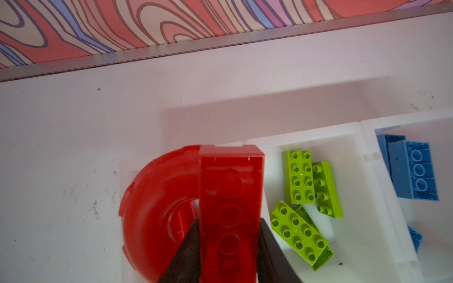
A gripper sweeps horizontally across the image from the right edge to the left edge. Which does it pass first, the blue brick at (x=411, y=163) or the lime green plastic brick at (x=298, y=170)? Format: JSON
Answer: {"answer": "the blue brick"}
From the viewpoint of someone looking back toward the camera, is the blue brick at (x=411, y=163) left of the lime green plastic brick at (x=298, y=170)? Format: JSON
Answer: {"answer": "yes"}
